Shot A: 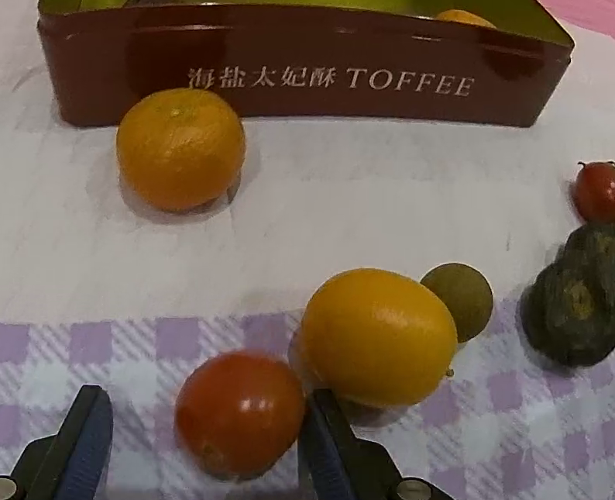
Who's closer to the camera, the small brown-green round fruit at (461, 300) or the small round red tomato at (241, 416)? The small round red tomato, it seems.
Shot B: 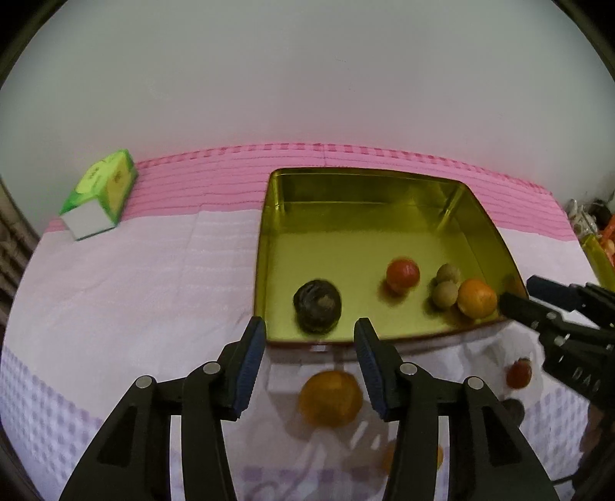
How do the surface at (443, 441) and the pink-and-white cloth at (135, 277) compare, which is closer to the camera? The surface at (443, 441) is in front.
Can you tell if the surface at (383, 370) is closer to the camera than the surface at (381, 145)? yes
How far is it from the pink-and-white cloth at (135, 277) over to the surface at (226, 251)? Straight line: 11 centimeters.
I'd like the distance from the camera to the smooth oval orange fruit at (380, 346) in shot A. The depth is 11 centimeters.
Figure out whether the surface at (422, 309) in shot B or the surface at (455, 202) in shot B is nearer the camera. The surface at (422, 309) in shot B is nearer the lens.
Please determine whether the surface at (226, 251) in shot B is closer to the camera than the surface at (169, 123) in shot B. yes
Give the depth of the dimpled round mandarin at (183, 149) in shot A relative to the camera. Estimated at 13 centimeters.
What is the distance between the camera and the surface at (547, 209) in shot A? That's 19 centimeters.
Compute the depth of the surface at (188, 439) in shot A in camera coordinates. Around 10 centimeters.
